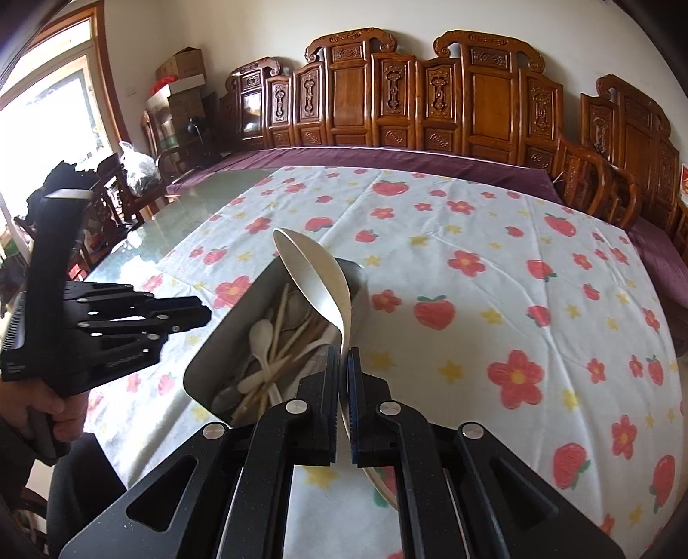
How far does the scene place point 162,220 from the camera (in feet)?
2.129

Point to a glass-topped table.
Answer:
[172, 224]

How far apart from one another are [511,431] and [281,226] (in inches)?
18.59

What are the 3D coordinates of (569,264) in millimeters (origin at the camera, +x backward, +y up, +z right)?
(-314, 43, 373)

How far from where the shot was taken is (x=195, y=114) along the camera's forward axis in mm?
1388

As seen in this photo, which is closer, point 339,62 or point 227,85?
point 339,62

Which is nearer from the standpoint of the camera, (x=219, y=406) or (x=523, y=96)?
(x=219, y=406)

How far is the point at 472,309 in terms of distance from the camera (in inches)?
11.41

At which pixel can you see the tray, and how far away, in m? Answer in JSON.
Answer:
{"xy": [215, 344], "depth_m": 0.248}

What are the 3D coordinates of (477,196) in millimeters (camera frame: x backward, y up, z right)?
(-481, 196, 283)

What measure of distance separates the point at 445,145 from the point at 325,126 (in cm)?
64.6

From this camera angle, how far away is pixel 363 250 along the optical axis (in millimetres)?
393

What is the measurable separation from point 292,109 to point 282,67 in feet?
1.041

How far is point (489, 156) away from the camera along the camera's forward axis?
94.0 cm

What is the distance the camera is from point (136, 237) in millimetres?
613

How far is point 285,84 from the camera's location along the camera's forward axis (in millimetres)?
1185

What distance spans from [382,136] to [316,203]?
87.7cm

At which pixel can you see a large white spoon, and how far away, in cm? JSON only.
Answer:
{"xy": [316, 280], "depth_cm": 13.5}

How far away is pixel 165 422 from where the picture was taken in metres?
0.226

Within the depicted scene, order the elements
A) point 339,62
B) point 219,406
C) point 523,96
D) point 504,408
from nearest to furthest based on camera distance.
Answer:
point 504,408
point 219,406
point 523,96
point 339,62
